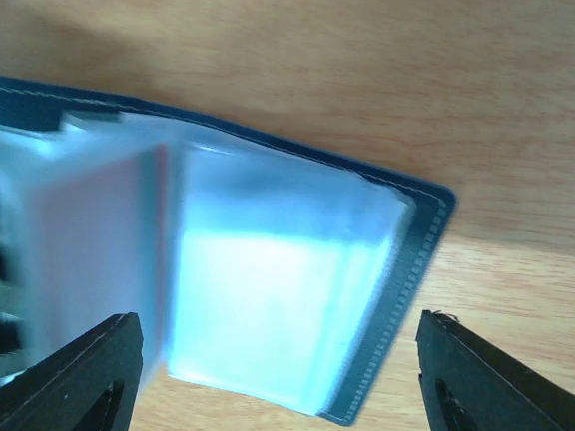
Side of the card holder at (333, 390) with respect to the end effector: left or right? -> Right
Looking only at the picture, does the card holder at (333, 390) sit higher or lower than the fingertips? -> Lower
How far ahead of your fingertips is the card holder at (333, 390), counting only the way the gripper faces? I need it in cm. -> 2.9 cm
